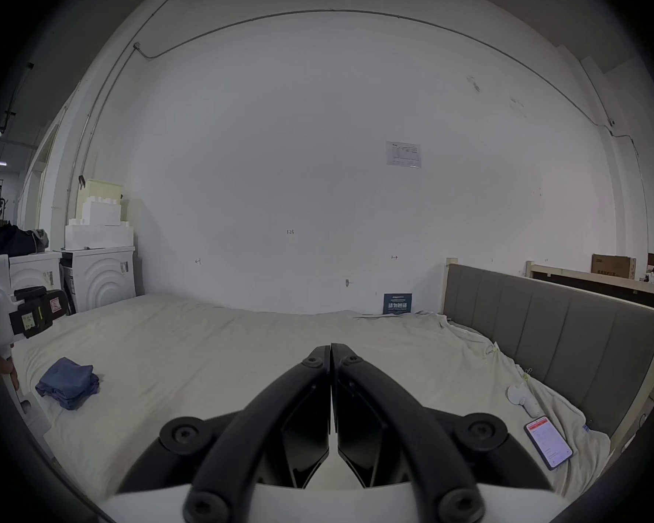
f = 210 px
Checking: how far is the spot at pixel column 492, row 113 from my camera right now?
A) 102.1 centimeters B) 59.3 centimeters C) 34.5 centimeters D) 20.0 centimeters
A

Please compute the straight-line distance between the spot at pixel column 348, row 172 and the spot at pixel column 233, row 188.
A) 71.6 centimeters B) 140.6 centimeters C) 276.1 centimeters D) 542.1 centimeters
A

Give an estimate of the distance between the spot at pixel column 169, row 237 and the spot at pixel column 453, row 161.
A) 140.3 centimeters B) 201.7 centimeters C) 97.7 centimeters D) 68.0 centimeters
B

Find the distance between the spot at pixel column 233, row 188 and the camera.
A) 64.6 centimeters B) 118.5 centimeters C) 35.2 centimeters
B

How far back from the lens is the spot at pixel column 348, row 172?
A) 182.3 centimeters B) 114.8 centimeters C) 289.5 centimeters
B

